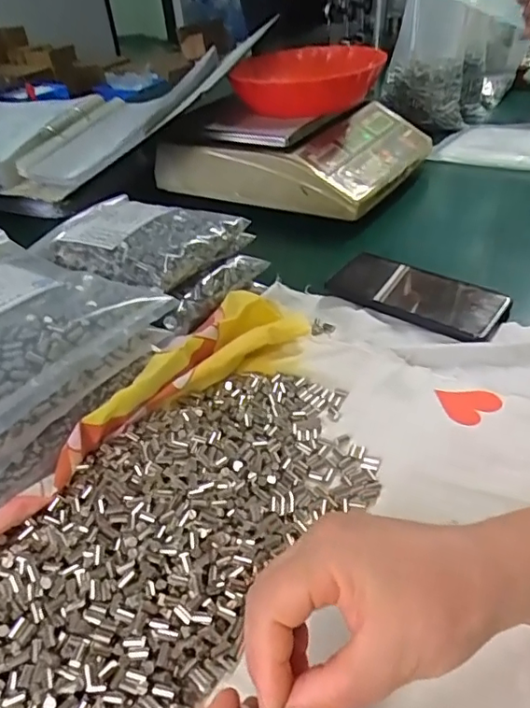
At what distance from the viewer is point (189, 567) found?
312mm

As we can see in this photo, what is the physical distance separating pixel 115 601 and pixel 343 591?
0.481 feet

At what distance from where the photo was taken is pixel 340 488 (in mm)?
367

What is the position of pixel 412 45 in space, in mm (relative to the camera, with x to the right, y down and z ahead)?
(265, -553, 987)

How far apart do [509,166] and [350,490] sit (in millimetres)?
635

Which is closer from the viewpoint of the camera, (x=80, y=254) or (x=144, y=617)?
(x=144, y=617)

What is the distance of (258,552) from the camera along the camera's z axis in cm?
32.4

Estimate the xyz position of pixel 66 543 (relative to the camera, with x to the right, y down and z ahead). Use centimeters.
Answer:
(-11.8, 11.2, 32.7)

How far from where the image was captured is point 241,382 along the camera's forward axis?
0.458 metres

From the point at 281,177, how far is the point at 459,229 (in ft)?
0.861

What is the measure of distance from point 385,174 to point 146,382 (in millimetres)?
442

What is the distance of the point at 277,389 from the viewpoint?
1.447 feet

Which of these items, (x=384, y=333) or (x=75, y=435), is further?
(x=384, y=333)

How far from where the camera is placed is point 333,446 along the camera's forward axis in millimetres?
396

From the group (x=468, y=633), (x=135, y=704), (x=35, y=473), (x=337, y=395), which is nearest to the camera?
(x=468, y=633)

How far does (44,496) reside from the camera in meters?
0.353

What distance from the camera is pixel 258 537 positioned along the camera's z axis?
33.1 cm

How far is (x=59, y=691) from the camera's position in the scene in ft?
0.885

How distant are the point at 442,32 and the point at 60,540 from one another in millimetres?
993

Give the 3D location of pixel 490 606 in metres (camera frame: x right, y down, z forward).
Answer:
(0.087, 0.097, 0.212)

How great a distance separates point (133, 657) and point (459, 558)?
0.174 meters

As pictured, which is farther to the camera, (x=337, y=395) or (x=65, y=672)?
(x=337, y=395)

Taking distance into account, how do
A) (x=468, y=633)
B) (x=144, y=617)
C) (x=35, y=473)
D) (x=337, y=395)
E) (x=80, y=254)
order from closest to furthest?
(x=468, y=633), (x=144, y=617), (x=35, y=473), (x=337, y=395), (x=80, y=254)
